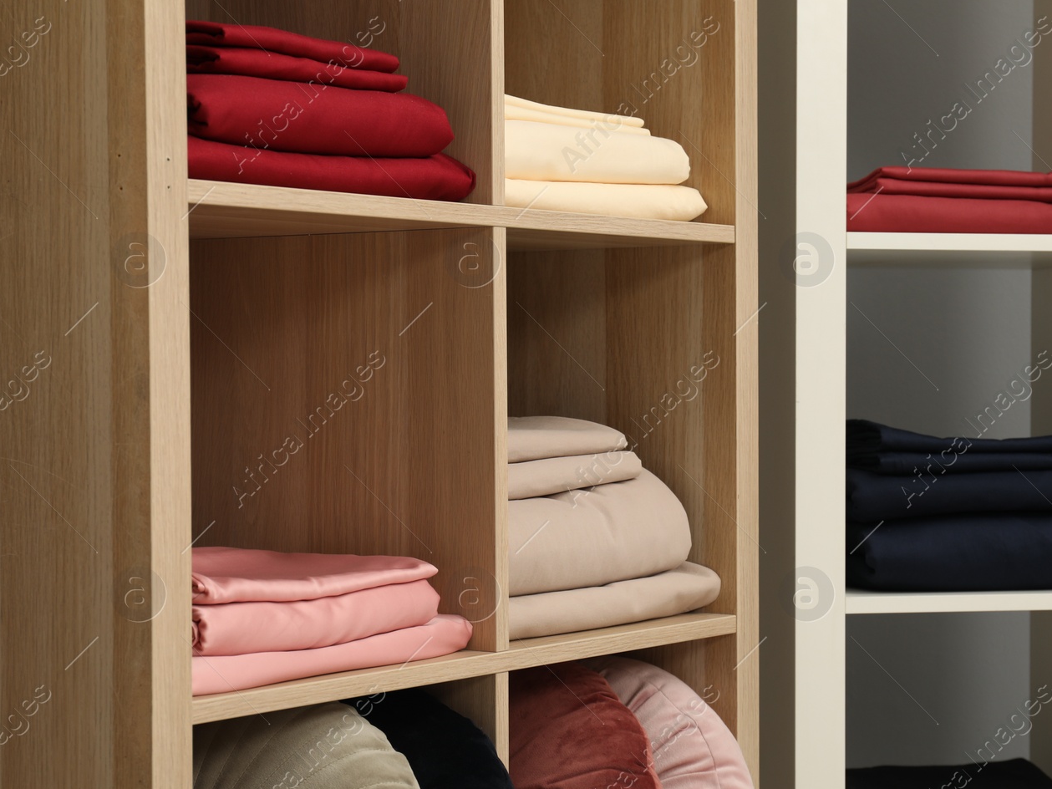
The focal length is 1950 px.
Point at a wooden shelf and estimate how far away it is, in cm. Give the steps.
Location: (424, 216)
Edge pixels: (191, 204), (733, 236)
Span in the image = sqrt((733 - 191)^2 + (236 - 204)^2) = 543 px
Real span: about 52.7 cm
Depth = focal length * real span / span in the image = 1950 * 52.7 / 543 = 189.3 cm
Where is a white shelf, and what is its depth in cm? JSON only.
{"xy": [996, 249], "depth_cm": 218.6}
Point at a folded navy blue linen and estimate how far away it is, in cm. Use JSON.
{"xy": [993, 492], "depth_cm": 223.5}
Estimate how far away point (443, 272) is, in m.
1.959
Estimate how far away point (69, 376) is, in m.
1.795
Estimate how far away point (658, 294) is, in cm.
222.9
